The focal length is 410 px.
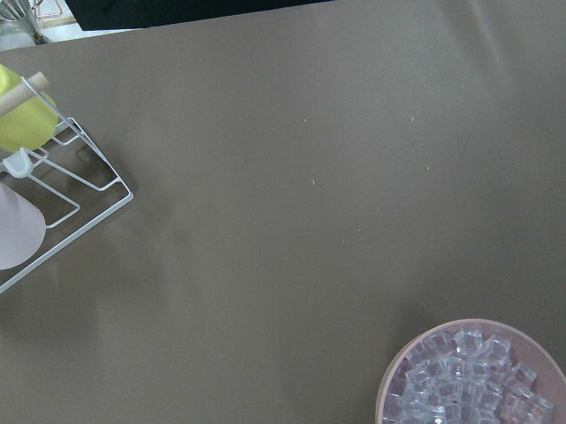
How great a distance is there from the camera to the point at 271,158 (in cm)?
53.4

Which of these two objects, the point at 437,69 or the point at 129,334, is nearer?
the point at 129,334

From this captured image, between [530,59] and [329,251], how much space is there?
414 mm

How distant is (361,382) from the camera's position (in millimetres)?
477

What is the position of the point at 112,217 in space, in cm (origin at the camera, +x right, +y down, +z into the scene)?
(-20.8, 0.4, 50.2)

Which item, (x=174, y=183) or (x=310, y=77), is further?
(x=310, y=77)

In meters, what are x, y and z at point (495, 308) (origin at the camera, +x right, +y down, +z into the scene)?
(0.262, 0.117, 0.507)

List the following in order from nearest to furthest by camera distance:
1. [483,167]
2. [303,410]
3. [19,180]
[303,410], [19,180], [483,167]

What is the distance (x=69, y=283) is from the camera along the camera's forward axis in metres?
0.48

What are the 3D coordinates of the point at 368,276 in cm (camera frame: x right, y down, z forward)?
(10.4, 7.7, 50.6)

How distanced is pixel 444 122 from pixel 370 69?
12.6 cm

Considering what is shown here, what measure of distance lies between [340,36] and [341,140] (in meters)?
0.16

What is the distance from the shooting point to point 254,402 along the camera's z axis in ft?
1.52

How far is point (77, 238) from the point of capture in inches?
19.43

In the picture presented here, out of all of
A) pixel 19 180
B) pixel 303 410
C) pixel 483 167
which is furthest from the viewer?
pixel 483 167

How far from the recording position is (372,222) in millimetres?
523

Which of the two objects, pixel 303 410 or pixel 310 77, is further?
pixel 310 77

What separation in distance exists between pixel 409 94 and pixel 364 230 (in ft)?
0.68

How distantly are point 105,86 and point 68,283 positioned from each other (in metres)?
0.26

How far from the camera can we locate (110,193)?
0.51 meters

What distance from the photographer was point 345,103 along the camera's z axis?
559 mm

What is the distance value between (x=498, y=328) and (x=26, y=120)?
50.9 cm

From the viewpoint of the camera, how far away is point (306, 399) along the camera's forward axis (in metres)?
0.47
